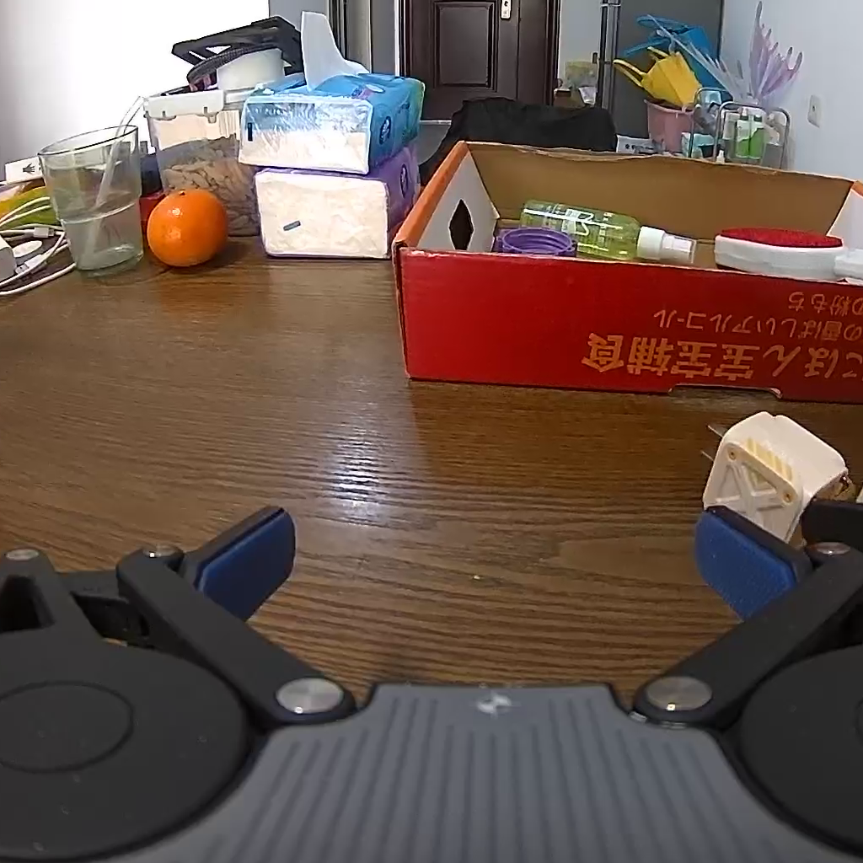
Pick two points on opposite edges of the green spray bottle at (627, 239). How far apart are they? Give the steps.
True size ≈ 12.8 cm
Edge pixels: (520, 220), (695, 251)
Apparent size = √((695 − 520)² + (251 − 220)²) = 178 px
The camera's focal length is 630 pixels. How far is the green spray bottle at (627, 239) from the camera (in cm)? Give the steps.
Distance from the camera = focal length × true size / apparent size = 630 × 12.8 / 178 = 45.3 cm
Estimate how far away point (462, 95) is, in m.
4.487
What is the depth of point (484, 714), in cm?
5.6
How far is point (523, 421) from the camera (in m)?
0.291
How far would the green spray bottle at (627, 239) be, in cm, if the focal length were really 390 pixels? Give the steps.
Distance from the camera = focal length × true size / apparent size = 390 × 12.8 / 178 = 28.0 cm
